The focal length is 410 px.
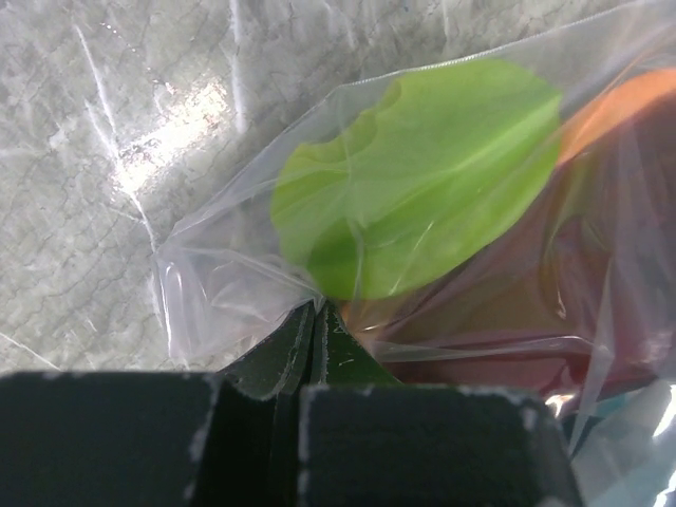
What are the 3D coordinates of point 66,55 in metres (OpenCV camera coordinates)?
(-0.086, -0.064, 0.129)

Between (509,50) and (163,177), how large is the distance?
13.4cm

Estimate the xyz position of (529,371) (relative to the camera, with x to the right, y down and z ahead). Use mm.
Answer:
(81, 48, 171)

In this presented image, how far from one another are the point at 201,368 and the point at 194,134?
97mm

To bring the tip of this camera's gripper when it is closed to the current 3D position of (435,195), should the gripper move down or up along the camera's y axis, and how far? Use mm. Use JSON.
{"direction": "up", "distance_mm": 38}

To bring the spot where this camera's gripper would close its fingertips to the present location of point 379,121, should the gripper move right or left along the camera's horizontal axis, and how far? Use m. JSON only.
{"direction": "right", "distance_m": 0.020}

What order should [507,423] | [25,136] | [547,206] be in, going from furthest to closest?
[547,206] → [25,136] → [507,423]

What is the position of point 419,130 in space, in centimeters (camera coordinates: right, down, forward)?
(2.8, -4.2, 13.8)

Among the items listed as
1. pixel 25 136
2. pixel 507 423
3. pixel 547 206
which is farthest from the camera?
pixel 547 206

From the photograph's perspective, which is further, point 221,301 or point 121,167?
point 221,301

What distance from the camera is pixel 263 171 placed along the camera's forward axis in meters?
0.148

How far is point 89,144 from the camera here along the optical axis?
0.457 feet

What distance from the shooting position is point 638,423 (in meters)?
0.193

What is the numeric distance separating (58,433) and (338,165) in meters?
0.121

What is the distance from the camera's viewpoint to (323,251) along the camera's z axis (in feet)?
0.484

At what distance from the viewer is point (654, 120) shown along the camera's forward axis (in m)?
0.155

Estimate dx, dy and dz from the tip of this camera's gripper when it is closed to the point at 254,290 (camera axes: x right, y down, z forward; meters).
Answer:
(-0.026, -0.004, 0.011)

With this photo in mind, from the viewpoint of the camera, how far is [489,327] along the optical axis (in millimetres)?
167

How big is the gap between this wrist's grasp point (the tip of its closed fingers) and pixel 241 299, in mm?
34

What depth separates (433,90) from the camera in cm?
13.8

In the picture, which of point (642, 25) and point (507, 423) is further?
point (642, 25)

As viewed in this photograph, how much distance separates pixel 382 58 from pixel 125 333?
145 mm

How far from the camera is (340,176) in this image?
14.2 centimetres

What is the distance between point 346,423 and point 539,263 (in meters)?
0.153

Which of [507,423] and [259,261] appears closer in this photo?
[507,423]

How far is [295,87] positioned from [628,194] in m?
0.133

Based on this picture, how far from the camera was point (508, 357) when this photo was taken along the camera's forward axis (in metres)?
0.170
